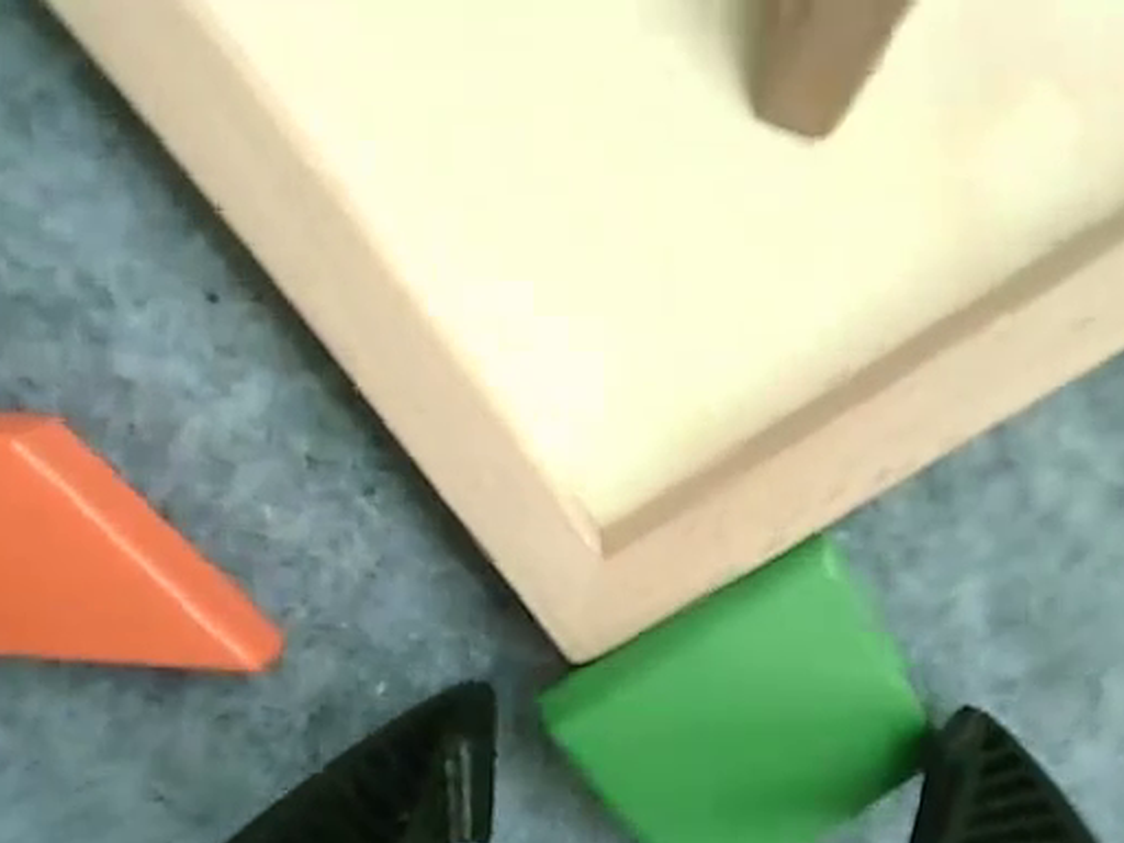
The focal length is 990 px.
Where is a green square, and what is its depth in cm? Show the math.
Position in the image: (749, 723)
Opposite edges: (614, 808), (891, 647)
Apparent size = sqrt((891 - 614)^2 + (808 - 647)^2) = 320 px
Real size ≈ 3.4 cm
Depth = focal length * real size / apparent size = 990 * 3.4 / 320 = 10.5 cm
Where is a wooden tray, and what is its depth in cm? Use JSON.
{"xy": [657, 328], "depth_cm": 10.0}
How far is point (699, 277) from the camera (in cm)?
9.9
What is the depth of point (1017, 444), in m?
0.109
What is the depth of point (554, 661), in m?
0.118
